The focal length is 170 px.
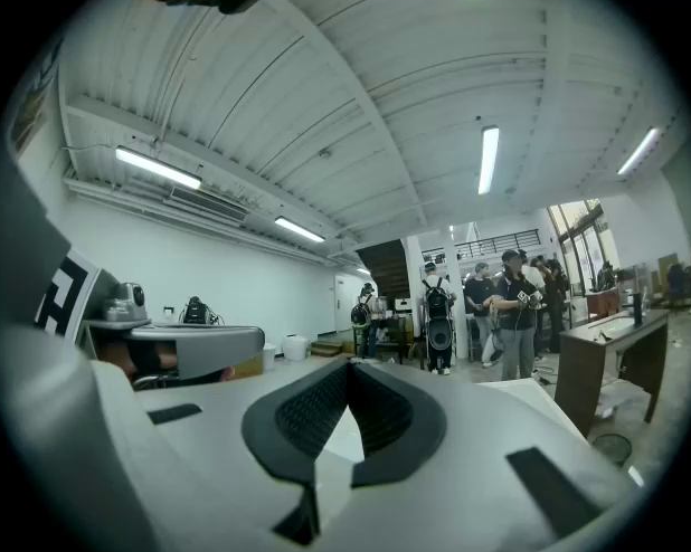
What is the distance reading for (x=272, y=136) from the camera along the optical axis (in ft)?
4.706

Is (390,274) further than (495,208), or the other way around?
(390,274)

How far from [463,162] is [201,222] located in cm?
414.0

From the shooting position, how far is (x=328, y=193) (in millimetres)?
2530

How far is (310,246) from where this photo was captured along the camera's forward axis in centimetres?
460.3

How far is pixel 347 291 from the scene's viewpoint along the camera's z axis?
20.291 feet

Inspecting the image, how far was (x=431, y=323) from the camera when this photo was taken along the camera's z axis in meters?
2.233

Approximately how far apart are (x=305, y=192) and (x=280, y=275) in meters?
2.256

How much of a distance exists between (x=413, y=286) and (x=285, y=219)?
9.758ft

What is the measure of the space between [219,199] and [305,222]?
5.558ft

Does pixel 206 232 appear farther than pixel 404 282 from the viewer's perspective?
No

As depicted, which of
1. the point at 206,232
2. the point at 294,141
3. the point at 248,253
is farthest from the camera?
the point at 248,253

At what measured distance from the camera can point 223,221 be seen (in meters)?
2.495

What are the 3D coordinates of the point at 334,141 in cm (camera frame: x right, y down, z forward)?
(-12.2, -151.5, 158.6)

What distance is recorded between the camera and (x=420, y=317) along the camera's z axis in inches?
142.91

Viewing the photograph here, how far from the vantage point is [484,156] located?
4.218ft

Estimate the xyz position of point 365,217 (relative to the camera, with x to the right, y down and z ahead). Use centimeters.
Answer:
(39.9, -120.0, 330.9)

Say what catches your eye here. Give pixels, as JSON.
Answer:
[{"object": "bench", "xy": [597, 364]}, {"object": "ribbed metal ceiling", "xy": [379, 91]}]
